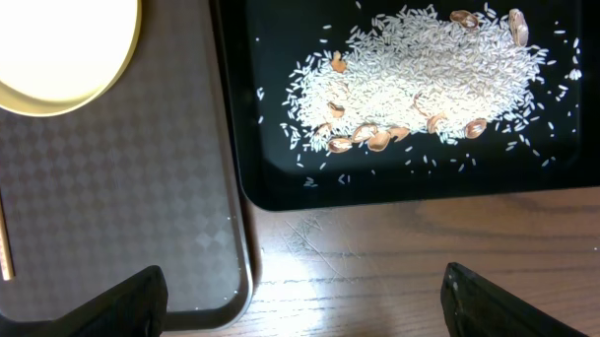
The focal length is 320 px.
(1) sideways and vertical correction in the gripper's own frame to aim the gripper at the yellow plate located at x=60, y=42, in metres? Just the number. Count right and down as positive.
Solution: (-0.211, -0.062)
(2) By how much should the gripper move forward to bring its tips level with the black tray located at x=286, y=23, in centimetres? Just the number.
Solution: 21.5
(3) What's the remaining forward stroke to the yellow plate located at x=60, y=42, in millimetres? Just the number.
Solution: 230
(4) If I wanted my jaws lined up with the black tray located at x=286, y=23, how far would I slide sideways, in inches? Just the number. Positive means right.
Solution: -0.4
